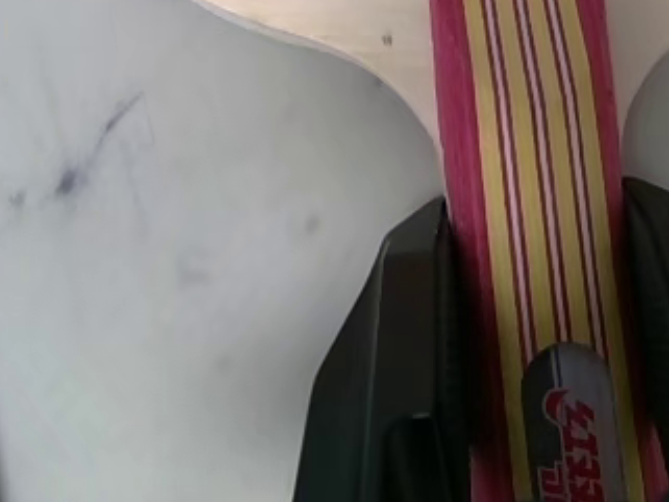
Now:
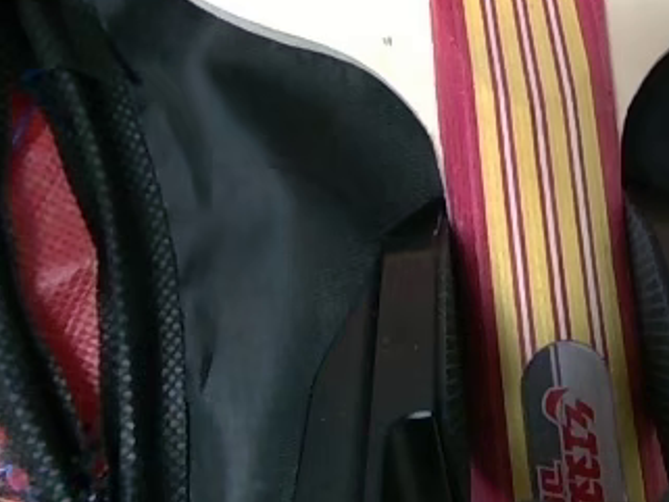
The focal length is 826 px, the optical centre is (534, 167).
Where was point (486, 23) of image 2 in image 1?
moved
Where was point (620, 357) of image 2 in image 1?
moved
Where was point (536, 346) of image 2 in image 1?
moved
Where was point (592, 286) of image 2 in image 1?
moved
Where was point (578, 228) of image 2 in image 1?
moved
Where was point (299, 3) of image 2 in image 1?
moved
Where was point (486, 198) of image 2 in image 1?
moved
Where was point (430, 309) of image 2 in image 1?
on the gripper
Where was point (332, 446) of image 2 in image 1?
on the gripper
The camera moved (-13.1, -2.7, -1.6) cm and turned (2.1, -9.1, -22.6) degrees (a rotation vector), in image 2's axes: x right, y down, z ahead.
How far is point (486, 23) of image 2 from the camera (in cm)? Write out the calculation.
Same point in image 1: it moved, so can't triangulate
Depth by eye ≈ 11.8 cm
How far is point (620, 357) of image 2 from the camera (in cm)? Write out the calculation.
Same point in image 1: it moved, so can't triangulate
Depth by eye ≈ 11.3 cm
